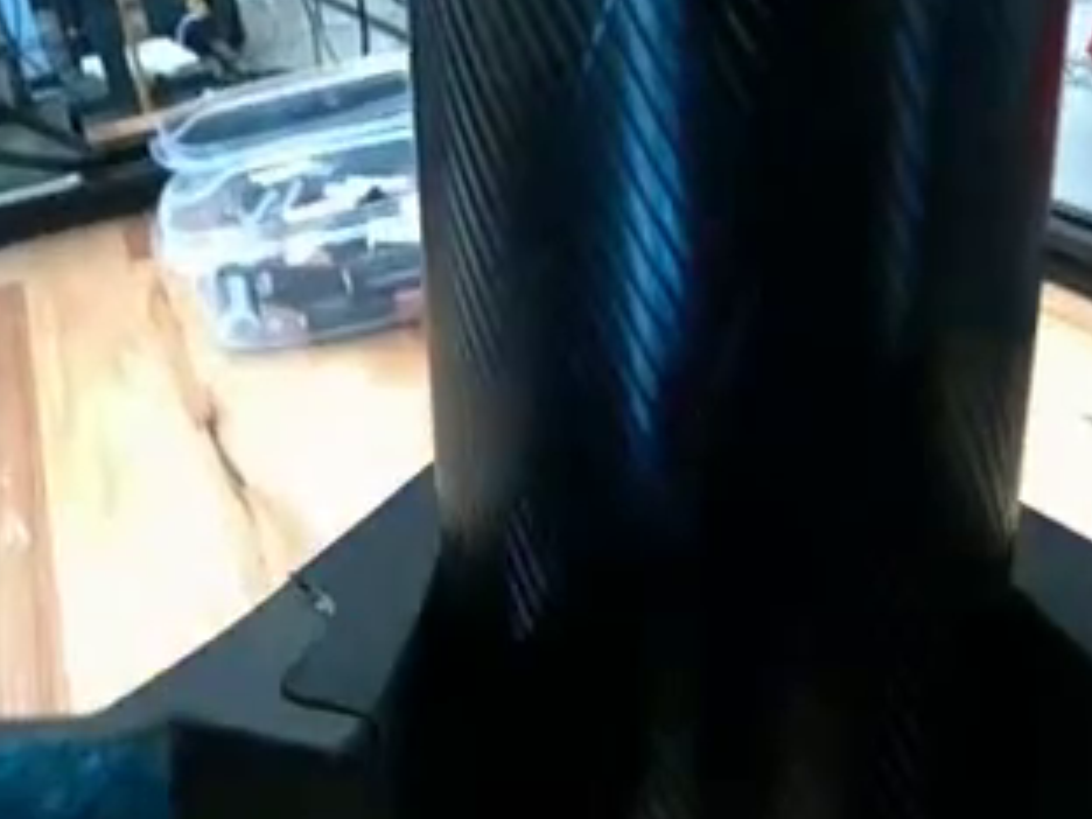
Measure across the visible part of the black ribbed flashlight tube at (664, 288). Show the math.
Physical span ≈ 3.7 cm
Opposite edges: (428, 288), (1037, 288)
Span in pixels = 1037 − 428 = 609 px
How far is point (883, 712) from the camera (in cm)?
6.8
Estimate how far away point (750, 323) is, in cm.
6.1
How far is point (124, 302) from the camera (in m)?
0.459
